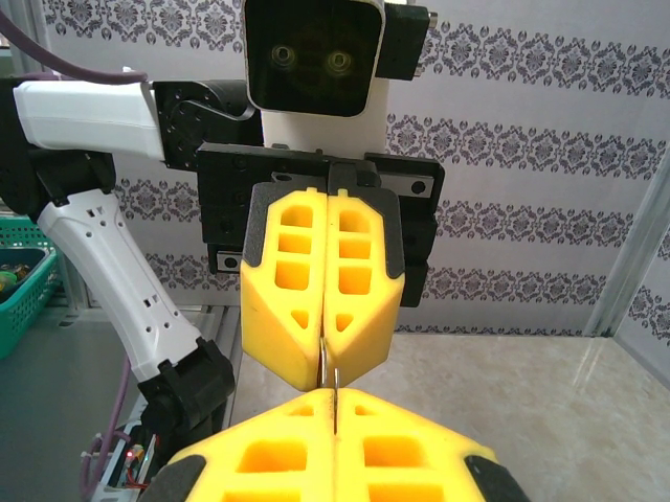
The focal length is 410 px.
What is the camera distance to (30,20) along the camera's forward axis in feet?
1.788

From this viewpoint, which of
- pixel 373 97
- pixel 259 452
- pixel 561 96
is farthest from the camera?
pixel 561 96

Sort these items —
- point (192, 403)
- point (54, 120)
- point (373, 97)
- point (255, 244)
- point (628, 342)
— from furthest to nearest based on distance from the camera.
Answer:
point (628, 342) → point (192, 403) → point (54, 120) → point (373, 97) → point (255, 244)

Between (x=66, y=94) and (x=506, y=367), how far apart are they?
0.700m

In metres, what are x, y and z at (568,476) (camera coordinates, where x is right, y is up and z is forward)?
(0.294, -0.278, 0.512)

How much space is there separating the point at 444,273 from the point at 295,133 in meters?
0.657

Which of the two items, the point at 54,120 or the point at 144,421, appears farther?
the point at 144,421

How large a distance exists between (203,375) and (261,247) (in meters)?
0.343

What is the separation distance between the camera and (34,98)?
0.330 metres

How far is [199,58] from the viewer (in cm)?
58.8

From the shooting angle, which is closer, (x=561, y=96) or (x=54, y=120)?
(x=54, y=120)

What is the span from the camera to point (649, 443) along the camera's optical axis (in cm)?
57.2

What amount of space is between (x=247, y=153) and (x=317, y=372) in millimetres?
90

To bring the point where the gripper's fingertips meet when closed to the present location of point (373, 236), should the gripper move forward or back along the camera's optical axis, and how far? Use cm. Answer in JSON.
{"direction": "forward", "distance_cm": 4.2}

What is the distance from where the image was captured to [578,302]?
84.6cm

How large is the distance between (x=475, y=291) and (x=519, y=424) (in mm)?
284

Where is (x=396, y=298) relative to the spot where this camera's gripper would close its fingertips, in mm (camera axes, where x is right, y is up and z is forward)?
(18, 22, 30)

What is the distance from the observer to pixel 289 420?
0.075 metres

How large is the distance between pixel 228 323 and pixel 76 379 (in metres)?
0.239

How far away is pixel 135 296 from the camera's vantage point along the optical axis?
0.404m

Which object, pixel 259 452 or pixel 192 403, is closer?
pixel 259 452

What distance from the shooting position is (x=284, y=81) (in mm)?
141

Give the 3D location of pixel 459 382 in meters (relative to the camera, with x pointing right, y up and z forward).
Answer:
(0.196, -0.201, 0.650)

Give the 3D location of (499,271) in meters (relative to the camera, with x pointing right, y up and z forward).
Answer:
(0.319, -0.031, 0.795)

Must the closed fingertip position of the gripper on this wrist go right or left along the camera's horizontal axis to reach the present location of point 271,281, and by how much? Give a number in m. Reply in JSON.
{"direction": "left", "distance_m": 0.019}

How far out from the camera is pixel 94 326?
0.682 meters

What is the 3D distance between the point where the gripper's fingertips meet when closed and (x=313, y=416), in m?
0.017
